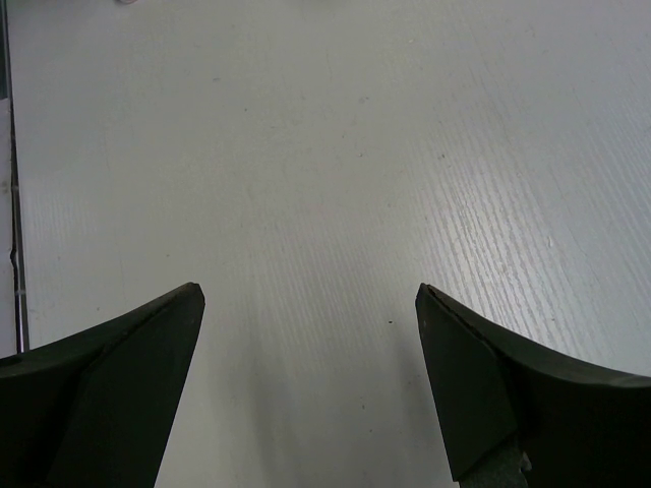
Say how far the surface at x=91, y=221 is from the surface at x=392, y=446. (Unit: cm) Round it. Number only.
28
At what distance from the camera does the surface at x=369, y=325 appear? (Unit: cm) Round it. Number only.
25
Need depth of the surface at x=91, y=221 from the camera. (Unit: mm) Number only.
322
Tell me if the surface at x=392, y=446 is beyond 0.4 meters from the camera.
No
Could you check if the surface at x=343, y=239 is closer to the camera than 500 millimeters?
Yes
